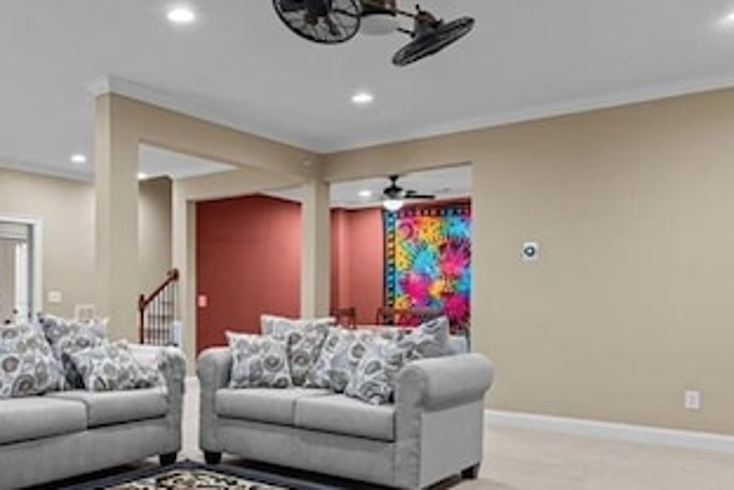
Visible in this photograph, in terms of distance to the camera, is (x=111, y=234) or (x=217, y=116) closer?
(x=111, y=234)

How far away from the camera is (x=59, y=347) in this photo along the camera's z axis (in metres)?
4.02

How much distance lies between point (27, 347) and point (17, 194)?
4847 mm

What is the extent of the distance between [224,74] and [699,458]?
13.8ft

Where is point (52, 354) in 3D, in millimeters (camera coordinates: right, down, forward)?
(-1885, 655, 3936)

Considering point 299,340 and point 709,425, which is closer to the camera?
point 299,340

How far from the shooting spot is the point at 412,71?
209 inches

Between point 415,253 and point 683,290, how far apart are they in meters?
6.15

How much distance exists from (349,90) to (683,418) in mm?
3475

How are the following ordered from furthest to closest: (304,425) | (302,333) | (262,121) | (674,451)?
(262,121)
(674,451)
(302,333)
(304,425)

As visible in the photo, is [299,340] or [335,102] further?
[335,102]

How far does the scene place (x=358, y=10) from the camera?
3273mm

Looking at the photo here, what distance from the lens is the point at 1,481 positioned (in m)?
3.09

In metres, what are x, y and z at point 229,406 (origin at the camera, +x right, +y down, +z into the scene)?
(-0.84, 0.98, 4.15)

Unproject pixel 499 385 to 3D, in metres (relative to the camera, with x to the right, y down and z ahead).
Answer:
(1.10, 1.23, 6.44)

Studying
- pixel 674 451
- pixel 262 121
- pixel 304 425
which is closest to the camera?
pixel 304 425

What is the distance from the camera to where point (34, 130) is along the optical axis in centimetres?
644

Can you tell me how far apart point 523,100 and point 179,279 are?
484 cm

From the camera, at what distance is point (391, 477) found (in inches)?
143

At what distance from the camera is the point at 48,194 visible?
8309mm

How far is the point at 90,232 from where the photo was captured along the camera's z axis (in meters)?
8.80

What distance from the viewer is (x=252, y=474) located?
4.01m

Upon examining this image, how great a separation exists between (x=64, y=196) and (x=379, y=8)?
6.45m
